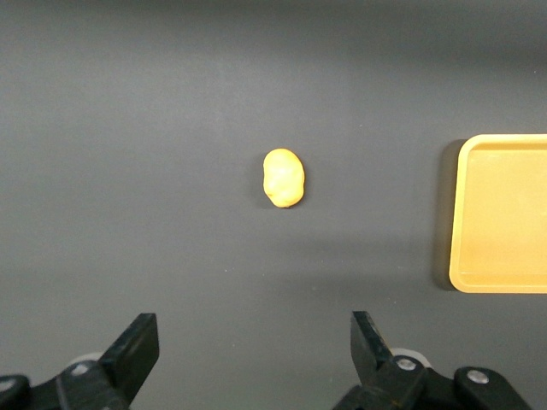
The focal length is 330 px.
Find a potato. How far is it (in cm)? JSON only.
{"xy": [284, 170], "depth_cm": 51.1}
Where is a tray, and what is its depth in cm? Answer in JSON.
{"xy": [498, 255], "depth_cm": 57.0}
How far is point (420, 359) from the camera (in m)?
0.601
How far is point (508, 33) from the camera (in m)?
0.520
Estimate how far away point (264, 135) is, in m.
0.553
